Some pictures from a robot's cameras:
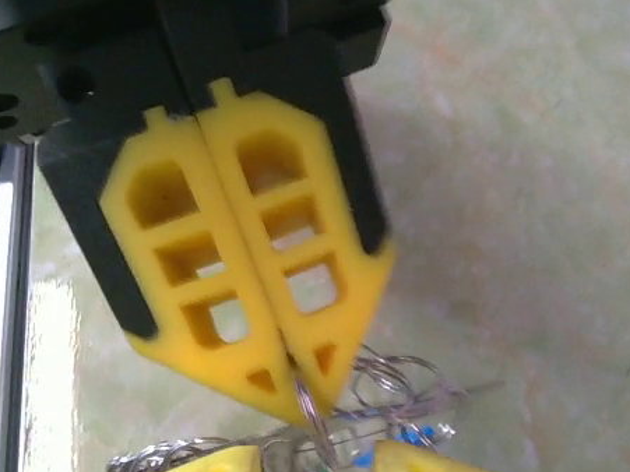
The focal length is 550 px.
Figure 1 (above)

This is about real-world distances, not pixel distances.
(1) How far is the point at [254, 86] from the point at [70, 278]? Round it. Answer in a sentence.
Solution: The point at [70, 278] lies at a distance from the point at [254, 86] of about 25 cm.
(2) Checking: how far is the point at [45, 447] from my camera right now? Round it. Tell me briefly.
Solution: The scene depth at the point at [45, 447] is 26 cm.
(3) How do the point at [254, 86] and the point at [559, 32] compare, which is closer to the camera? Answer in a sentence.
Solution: Out of the point at [254, 86] and the point at [559, 32], closest to the camera is the point at [254, 86].
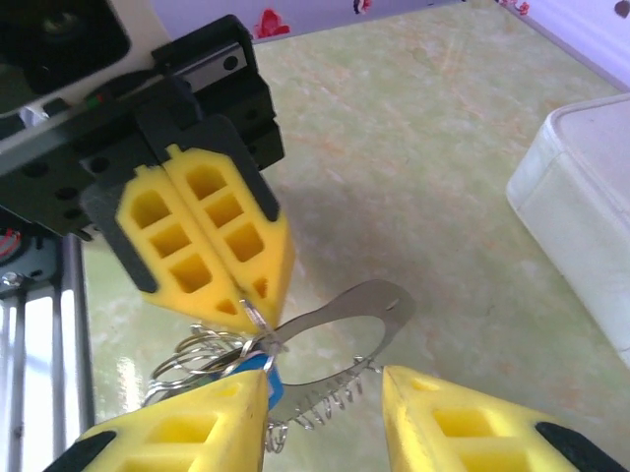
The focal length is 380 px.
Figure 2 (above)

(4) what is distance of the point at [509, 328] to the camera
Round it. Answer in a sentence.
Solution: The range from the camera to the point at [509, 328] is 33 cm.
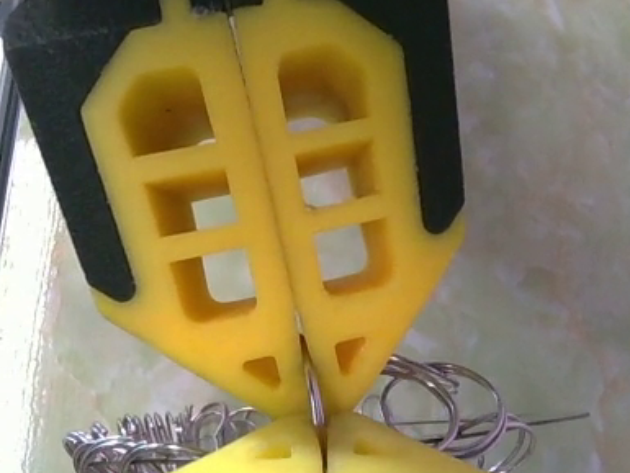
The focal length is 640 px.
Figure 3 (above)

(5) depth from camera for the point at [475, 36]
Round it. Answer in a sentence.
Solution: Measured from the camera, the point at [475, 36] is 33 cm away.
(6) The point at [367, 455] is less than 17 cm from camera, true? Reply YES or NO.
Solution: YES.
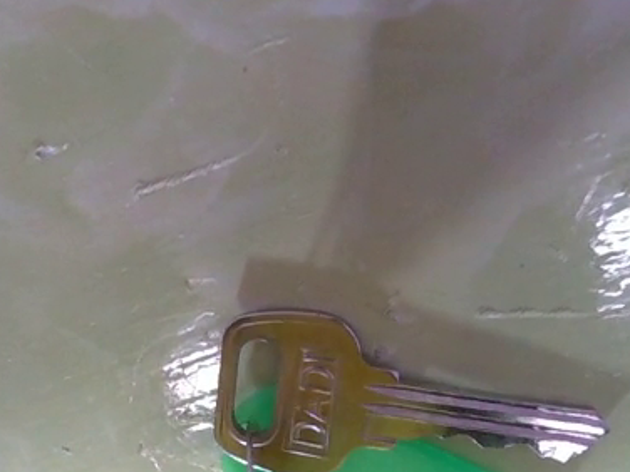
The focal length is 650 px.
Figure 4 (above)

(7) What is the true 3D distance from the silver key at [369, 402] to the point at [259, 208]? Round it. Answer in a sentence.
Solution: Taking depth into account, the silver key at [369, 402] and the point at [259, 208] are 3 cm apart.
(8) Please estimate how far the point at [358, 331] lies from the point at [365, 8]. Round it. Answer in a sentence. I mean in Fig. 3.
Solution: The actual distance between the point at [358, 331] and the point at [365, 8] is close to 4 cm.
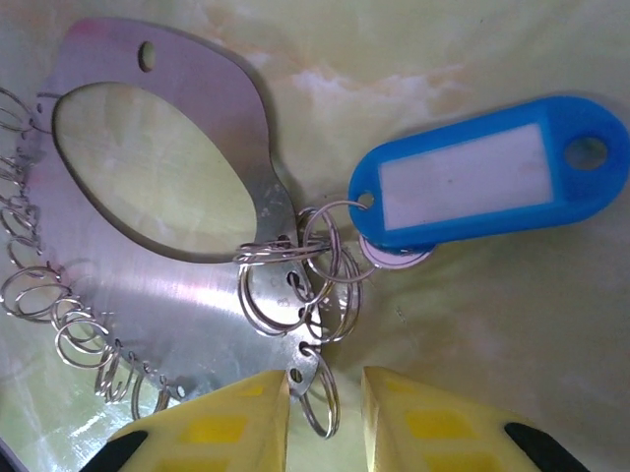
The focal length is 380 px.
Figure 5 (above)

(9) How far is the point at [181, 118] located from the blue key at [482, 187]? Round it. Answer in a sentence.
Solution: The direct distance between the point at [181, 118] and the blue key at [482, 187] works out to 9 cm.
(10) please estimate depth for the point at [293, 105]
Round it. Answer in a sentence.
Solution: Relative to the camera, the point at [293, 105] sits at a depth of 10 cm.
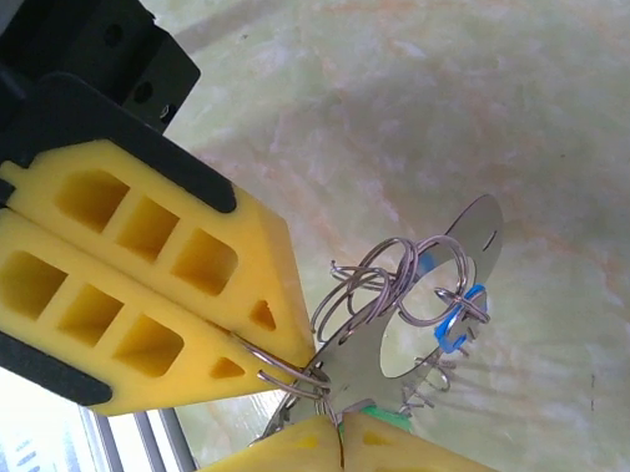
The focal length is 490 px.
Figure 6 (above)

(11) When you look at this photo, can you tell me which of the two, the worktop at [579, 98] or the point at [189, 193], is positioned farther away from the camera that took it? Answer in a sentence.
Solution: Of the worktop at [579, 98] and the point at [189, 193], the one farther from the camera is the worktop at [579, 98].
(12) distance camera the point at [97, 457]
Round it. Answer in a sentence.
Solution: Seen from the camera, the point at [97, 457] lies at a depth of 33 cm.
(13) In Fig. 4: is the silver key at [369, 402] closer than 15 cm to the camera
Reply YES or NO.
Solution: YES.
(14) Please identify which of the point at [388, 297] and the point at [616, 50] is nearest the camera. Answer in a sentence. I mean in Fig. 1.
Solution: Between the point at [388, 297] and the point at [616, 50], the one closer to the camera is the point at [388, 297].
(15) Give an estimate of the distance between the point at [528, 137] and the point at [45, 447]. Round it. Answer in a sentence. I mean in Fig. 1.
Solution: From the point at [528, 137] to the point at [45, 447] it is 35 cm.
